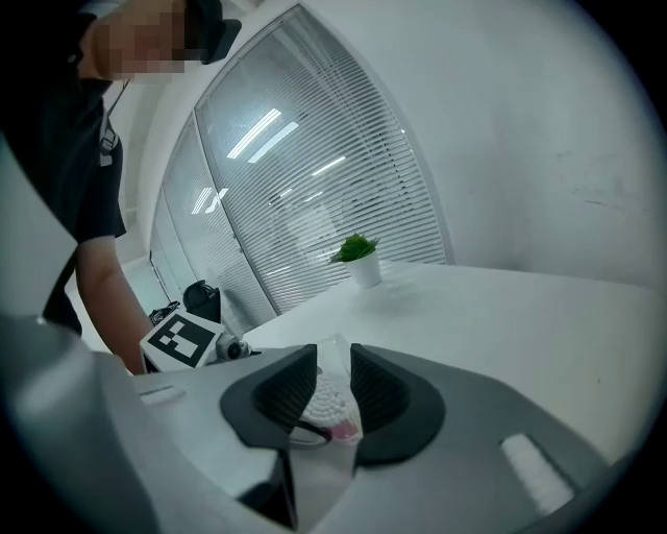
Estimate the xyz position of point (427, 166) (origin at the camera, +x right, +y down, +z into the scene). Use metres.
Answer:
(0.344, -0.363, 0.468)

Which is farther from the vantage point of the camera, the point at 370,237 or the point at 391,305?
the point at 370,237

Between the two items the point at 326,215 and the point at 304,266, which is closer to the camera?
the point at 326,215

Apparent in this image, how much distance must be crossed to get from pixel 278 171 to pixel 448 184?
762 millimetres

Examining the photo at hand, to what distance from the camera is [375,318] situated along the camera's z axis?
322 millimetres

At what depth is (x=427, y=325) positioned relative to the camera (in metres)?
0.241

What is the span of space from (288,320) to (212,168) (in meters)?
1.176

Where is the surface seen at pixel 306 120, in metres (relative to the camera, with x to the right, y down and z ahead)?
(-0.120, -0.664, 0.563)

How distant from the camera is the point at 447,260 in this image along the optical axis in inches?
22.25

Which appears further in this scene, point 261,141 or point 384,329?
point 261,141

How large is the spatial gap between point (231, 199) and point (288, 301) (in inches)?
30.89

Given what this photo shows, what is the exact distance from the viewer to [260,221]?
0.869m

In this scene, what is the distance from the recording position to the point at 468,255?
515mm

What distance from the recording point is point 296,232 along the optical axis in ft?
2.661

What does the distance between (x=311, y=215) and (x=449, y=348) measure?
0.728 m

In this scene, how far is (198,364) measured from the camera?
4.18 inches

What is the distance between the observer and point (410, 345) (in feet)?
0.730
